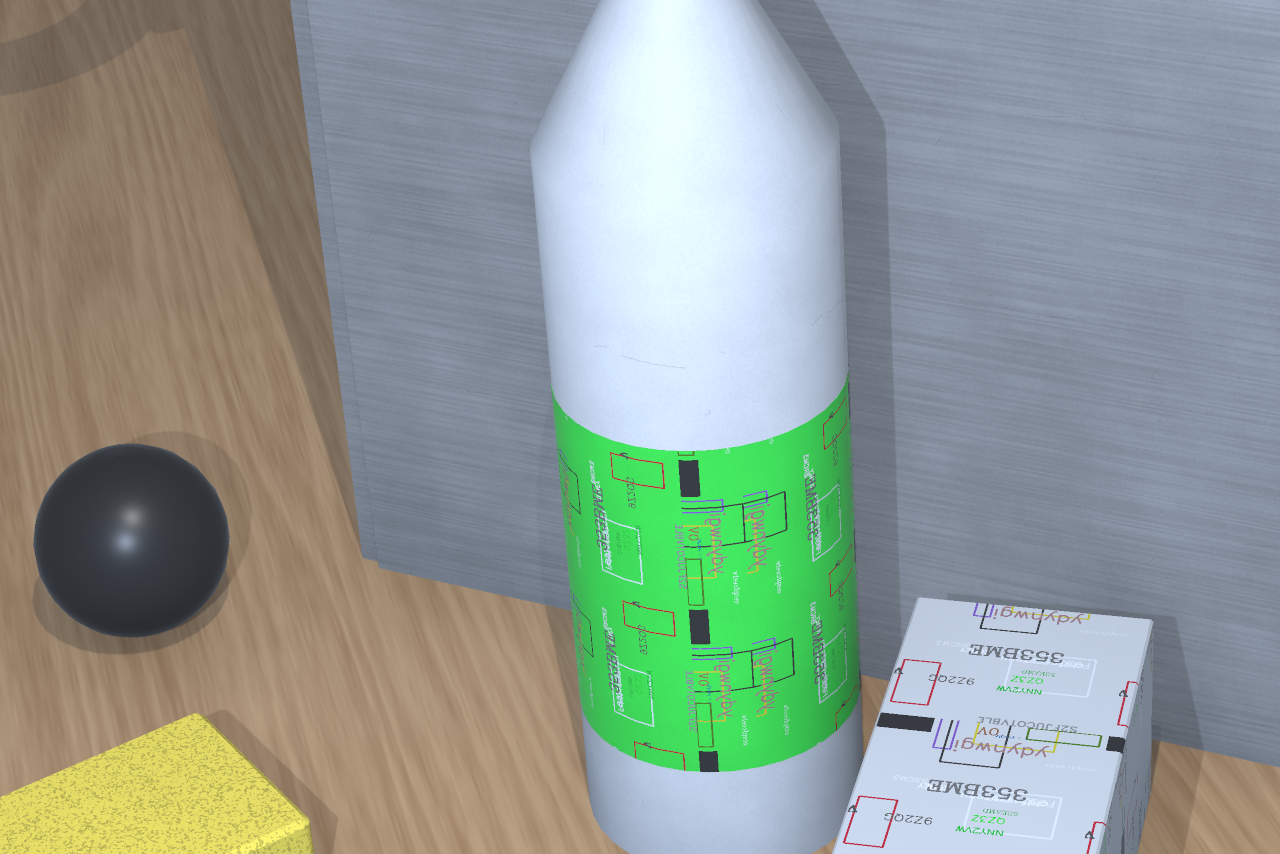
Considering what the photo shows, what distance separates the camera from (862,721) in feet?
3.666

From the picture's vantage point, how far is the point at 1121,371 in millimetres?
1032

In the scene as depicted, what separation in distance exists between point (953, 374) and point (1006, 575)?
74 millimetres

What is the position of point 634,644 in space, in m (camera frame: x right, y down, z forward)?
(-0.002, 0.065, 1.018)

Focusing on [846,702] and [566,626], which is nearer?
[846,702]

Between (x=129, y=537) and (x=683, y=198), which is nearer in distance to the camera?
(x=683, y=198)

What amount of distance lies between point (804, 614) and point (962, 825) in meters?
0.089

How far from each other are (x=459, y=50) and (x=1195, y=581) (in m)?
0.284

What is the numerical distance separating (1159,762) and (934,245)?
18.6cm

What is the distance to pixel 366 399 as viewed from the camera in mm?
1174

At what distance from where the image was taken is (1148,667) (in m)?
1.037

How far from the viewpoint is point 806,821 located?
1054mm

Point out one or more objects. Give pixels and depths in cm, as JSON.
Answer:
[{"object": "ball", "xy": [131, 540], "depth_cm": 114.3}]

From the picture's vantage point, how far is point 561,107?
3.130 ft

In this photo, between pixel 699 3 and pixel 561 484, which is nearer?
pixel 699 3

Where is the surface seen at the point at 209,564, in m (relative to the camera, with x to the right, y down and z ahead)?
(-0.146, 0.047, 1.161)

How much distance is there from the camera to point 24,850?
1028 millimetres

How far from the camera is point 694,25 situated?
0.930 metres
